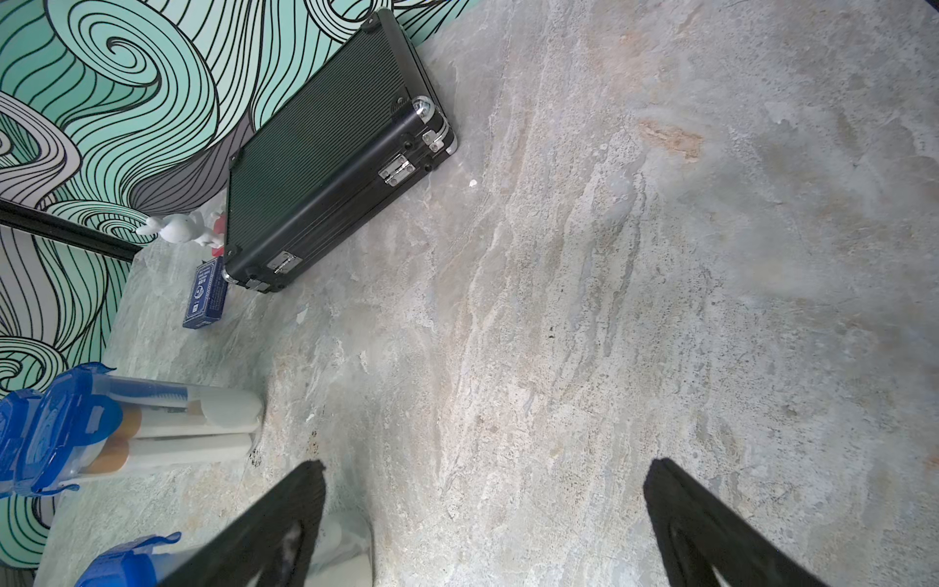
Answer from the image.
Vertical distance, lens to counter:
25cm
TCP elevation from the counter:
15cm
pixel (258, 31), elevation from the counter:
11cm
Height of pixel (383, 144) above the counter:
6cm
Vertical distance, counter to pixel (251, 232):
6cm
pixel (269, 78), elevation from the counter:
6cm
